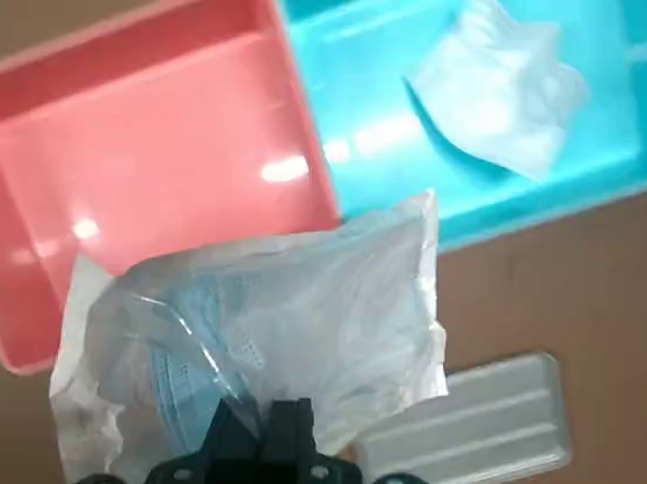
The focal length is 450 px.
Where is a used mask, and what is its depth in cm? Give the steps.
Location: (499, 87)
Endpoints: (431, 51), (569, 118)
Size in pixels = sqrt((569 - 431)^2 + (118 - 51)^2) = 153 px
Real size ≈ 14.5 cm
Distance from the camera = focal length * real size / size in pixels = 450 * 14.5 / 153 = 42.6 cm
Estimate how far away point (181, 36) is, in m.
0.400
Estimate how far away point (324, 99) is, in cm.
44.3
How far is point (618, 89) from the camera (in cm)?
43.5
